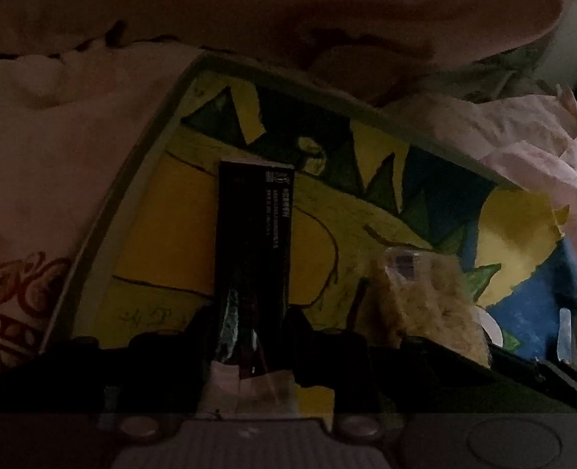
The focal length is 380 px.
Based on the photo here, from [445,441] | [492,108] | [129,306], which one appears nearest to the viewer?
[445,441]

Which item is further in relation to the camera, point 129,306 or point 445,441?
point 129,306

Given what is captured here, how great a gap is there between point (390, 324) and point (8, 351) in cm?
17.4

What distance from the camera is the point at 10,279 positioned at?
122mm

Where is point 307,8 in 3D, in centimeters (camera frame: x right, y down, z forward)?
(2.7, -25.9, 37.8)

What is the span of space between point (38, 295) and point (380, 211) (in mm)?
216

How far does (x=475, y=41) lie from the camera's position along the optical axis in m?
0.346

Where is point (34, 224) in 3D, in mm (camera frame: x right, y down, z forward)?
(-113, -4, 141)

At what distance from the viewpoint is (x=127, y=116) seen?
20.5 cm

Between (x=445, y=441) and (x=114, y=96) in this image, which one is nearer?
(x=445, y=441)

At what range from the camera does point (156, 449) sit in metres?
0.052

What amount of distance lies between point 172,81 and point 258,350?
201 mm

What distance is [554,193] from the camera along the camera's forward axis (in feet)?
1.081

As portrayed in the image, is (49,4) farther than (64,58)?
Yes

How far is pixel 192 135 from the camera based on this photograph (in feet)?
0.747

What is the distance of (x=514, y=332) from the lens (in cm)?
24.6

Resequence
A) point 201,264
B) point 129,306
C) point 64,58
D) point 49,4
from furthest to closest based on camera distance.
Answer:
1. point 49,4
2. point 64,58
3. point 201,264
4. point 129,306

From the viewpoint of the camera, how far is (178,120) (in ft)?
0.731

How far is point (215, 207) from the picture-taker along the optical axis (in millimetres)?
203

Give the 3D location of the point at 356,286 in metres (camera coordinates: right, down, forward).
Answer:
(0.039, 0.030, 0.212)

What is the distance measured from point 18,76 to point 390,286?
0.264 metres

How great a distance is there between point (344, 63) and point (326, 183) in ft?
0.853

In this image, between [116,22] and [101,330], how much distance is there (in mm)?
322
